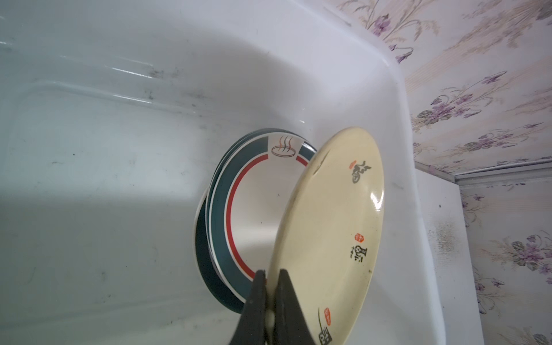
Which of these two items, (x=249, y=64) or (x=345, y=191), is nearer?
(x=345, y=191)

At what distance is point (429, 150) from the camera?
1.658 ft

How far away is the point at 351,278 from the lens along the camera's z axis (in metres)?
0.165

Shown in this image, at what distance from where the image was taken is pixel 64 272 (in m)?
0.169

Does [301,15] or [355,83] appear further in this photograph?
[355,83]

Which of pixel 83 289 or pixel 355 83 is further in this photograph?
pixel 355 83

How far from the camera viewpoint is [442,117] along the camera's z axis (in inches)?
15.06

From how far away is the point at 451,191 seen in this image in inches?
22.78

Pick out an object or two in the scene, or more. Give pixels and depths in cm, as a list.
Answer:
- cream plate (331, 233): 14.5 cm

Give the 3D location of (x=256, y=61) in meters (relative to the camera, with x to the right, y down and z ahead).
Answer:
(-0.019, -0.113, 0.216)

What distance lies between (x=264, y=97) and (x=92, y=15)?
0.585 feet

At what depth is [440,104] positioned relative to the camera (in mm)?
346

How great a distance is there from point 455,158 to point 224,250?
0.675 m

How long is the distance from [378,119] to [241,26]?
0.586 feet

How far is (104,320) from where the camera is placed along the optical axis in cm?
17.5

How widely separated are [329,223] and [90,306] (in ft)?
0.724

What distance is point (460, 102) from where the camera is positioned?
0.341 metres

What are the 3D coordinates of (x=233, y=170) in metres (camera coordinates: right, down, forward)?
(-0.040, 0.001, 0.201)
